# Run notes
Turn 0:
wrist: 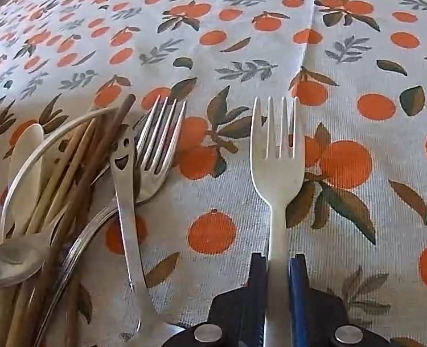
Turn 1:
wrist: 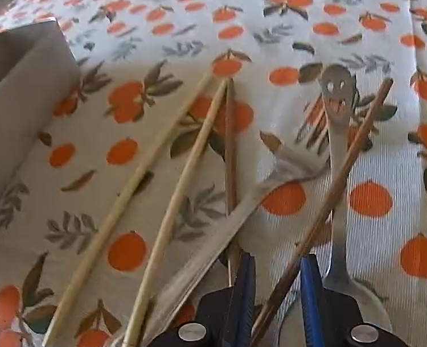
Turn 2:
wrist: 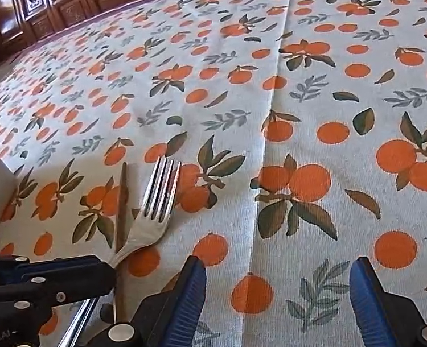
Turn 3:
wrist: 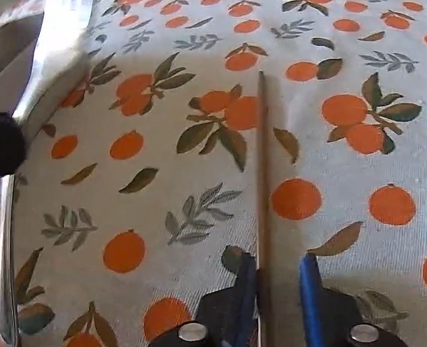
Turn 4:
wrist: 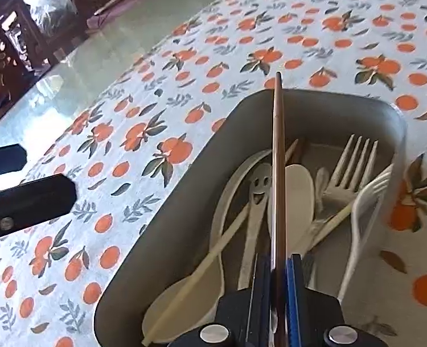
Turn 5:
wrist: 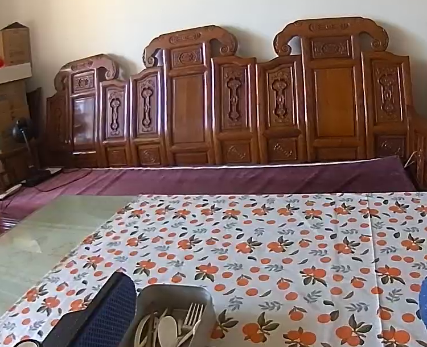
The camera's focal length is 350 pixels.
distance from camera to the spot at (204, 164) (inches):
68
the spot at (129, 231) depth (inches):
35
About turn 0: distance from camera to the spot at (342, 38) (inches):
8
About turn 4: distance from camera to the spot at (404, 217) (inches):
8
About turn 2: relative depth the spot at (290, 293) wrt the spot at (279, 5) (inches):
-10
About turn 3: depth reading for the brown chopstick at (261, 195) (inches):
6
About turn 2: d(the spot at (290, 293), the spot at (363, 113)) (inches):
5
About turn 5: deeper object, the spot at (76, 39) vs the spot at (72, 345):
spot at (76, 39)
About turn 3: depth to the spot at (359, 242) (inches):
5
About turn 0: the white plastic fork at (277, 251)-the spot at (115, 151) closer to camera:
white plastic fork at (277, 251)
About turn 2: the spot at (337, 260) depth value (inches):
6
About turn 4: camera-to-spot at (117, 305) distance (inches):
7
